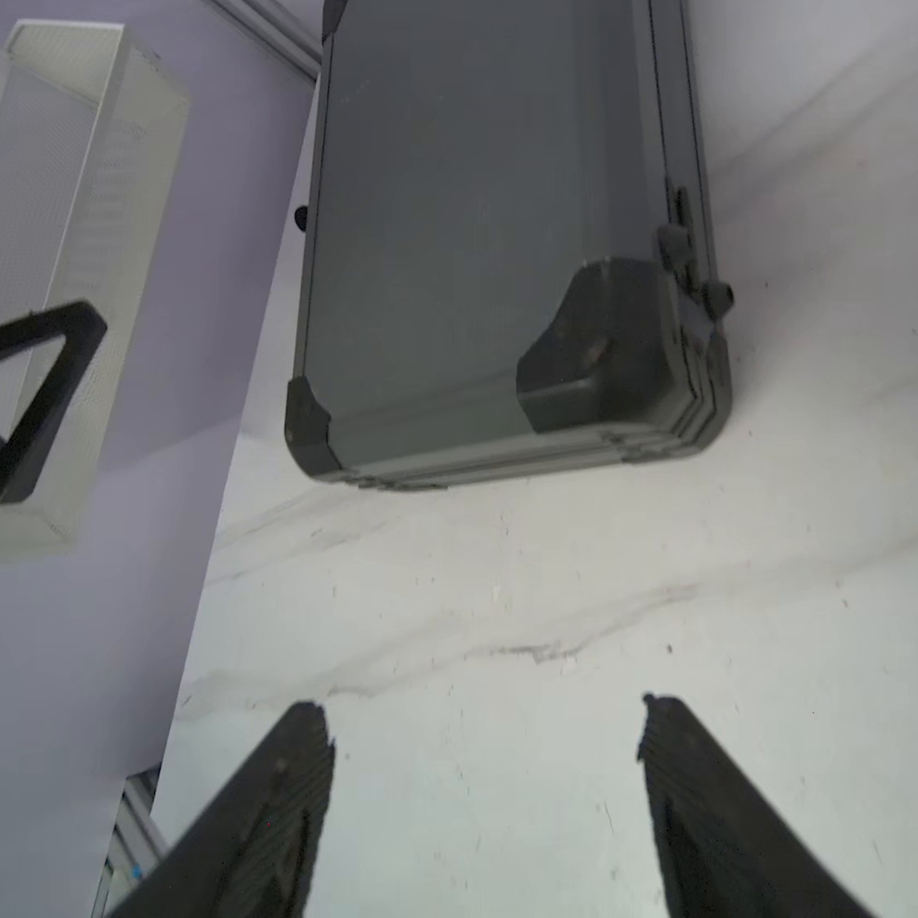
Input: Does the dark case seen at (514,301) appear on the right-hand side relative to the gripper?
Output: yep
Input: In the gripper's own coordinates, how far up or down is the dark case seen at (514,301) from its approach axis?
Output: up by 3.1 cm
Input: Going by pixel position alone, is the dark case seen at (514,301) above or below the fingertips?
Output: above
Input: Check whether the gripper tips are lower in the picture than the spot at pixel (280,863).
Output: nope
